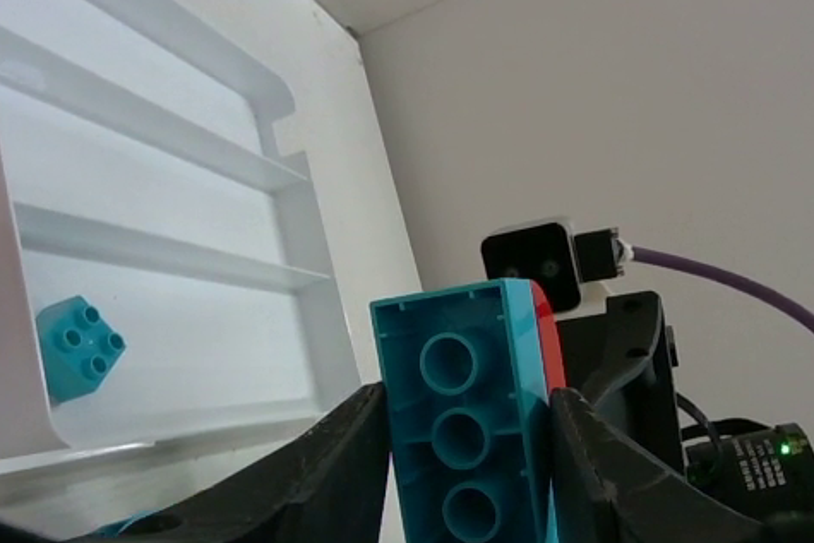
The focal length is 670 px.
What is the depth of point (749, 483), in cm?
28.6
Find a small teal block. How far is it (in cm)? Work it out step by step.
Pixel: (81, 345)
Edges: (64, 300), (94, 389)
Size in pixels = sqrt((94 - 64)^2 + (389 - 300)^2) = 94 px
True size ≈ 4.0 cm
Depth = focal length * true size / size in pixels = 670 * 4.0 / 94 = 28.5 cm
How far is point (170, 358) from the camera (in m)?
0.363
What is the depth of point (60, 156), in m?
0.329
